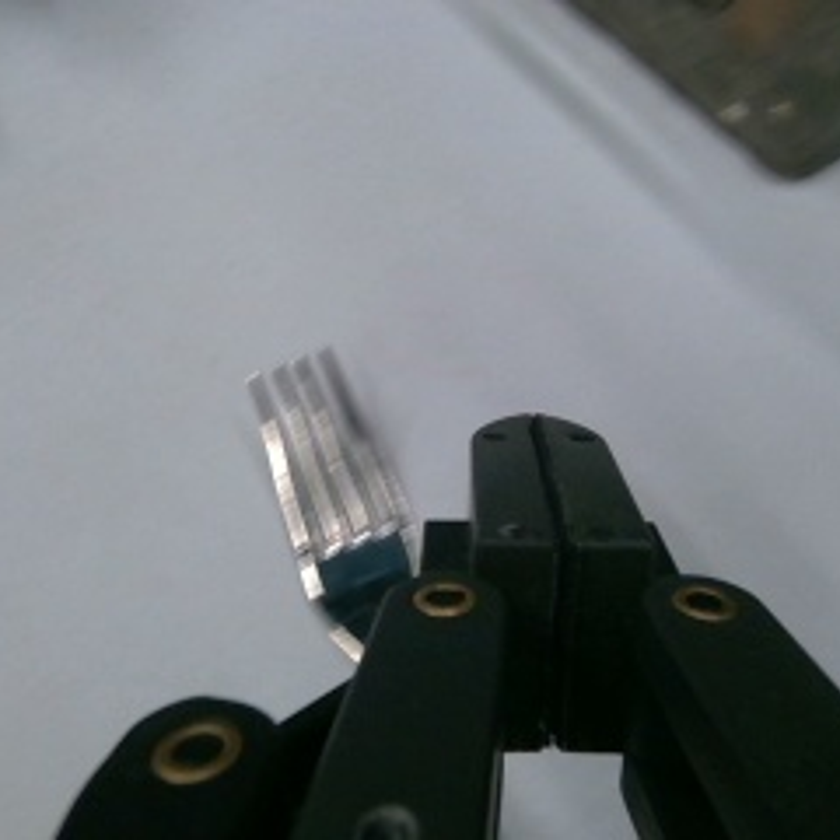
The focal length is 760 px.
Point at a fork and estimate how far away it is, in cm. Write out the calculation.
Pixel: (344, 505)
Opposite edges: (284, 521), (401, 487)
Size in the image = √((401 − 284)² + (521 − 487)²) = 122 px
Physical size ≈ 2.7 cm
Distance from the camera = focal length × physical size ÷ size in the image = 760 × 2.7 ÷ 122 = 16.8 cm
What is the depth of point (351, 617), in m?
0.154
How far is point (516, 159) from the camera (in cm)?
21.4
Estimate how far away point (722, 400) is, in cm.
17.4
